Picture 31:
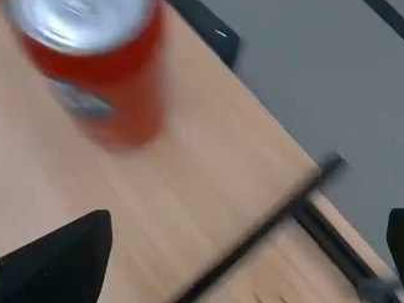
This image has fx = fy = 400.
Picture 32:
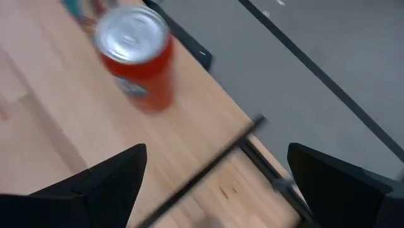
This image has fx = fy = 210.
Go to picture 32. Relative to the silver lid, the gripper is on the right.
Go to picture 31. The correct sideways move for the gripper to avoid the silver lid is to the right.
